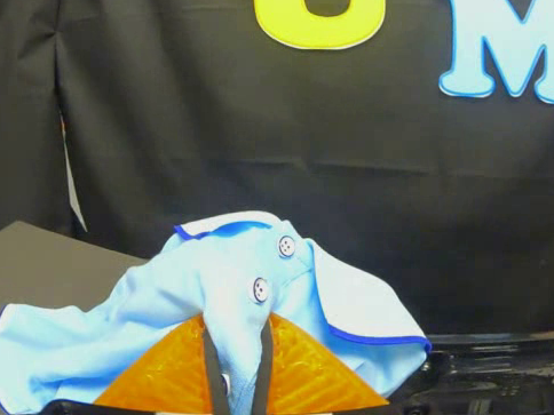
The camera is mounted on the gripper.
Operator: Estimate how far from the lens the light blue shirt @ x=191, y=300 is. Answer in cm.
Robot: 14.1 cm.
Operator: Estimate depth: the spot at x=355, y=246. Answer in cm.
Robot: 89.5 cm.
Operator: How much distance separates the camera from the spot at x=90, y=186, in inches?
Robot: 36.2 in.
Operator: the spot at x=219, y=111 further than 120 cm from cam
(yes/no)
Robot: No.
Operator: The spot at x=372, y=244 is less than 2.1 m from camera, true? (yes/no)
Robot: Yes.
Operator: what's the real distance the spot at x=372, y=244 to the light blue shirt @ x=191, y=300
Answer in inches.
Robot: 30.9 in.
